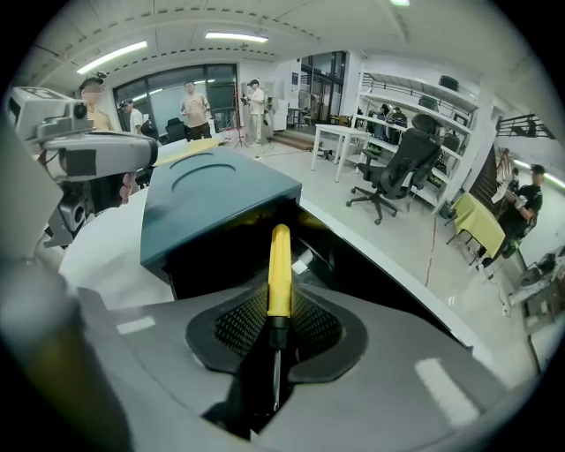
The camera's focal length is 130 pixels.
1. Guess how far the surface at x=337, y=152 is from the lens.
Depth: 2.41 metres.
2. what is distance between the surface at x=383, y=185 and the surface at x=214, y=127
Just about 5.10 metres.
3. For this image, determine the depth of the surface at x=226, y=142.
The camera is 3.85 metres from the surface at x=226, y=142.
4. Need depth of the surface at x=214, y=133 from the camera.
3.49 metres, roughly.
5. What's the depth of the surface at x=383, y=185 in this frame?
Roughly 1.08 metres.
